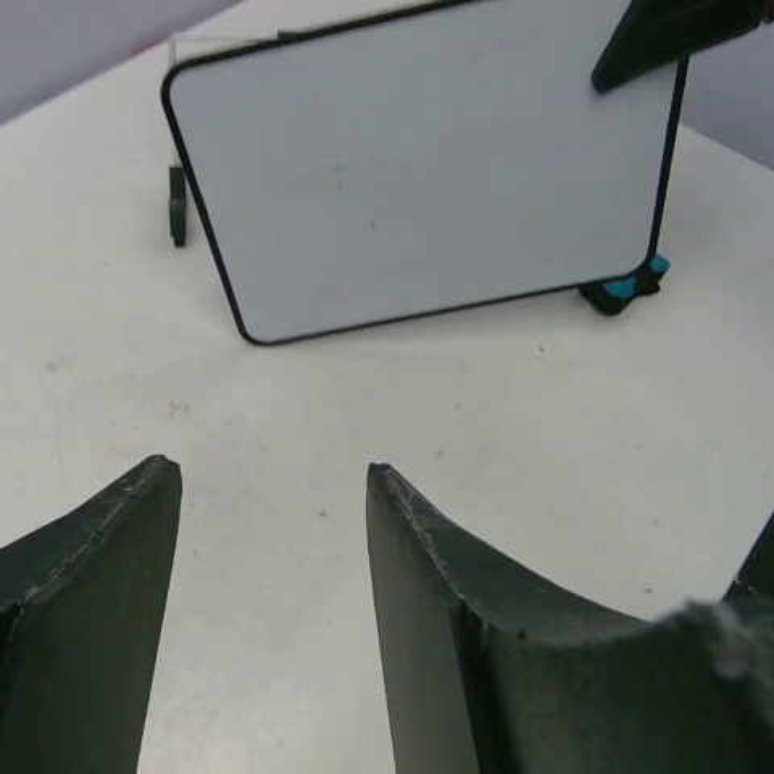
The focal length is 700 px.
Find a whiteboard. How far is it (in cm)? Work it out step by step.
Location: (423, 178)
Edge pixels: (196, 203), (677, 111)
Size in pixels = sqrt((677 - 196)^2 + (203 - 111)^2) = 490 px
True size: about 30.0 cm
Distance from the camera = focal length * true size / size in pixels = 700 * 30.0 / 490 = 42.9 cm
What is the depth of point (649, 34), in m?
0.373
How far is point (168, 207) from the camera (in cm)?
60.5
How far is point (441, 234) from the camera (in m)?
0.470
